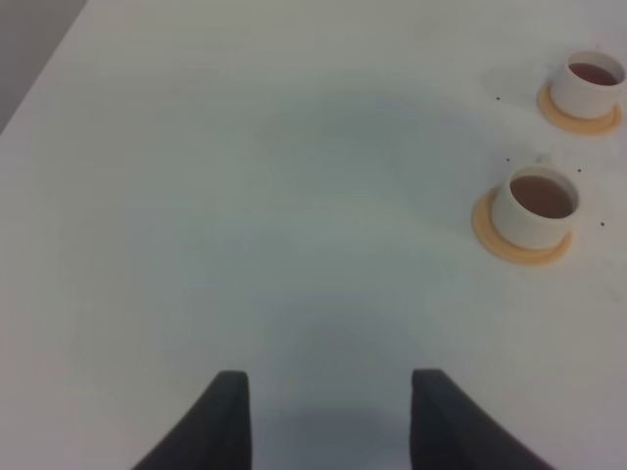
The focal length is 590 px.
How far is point (373, 294) from where the picture was taken?

Around 41.1 cm

What's the camera's distance to point (561, 33)?

Around 57.2 cm

Please determine how far apart point (373, 294) and point (157, 267) are.

Around 15.4 cm

Depth estimate for point (216, 193), please.

Around 46.1 cm

Tell me the distance from the camera to point (318, 277).

Around 41.8 cm

